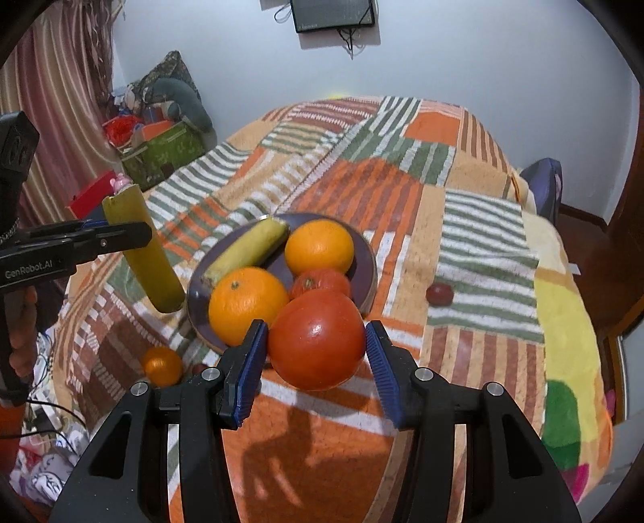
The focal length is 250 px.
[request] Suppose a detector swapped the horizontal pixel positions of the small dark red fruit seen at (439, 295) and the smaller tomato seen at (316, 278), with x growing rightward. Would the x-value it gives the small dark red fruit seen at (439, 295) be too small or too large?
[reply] too small
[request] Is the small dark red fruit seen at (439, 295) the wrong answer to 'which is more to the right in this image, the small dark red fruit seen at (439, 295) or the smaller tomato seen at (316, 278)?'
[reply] no
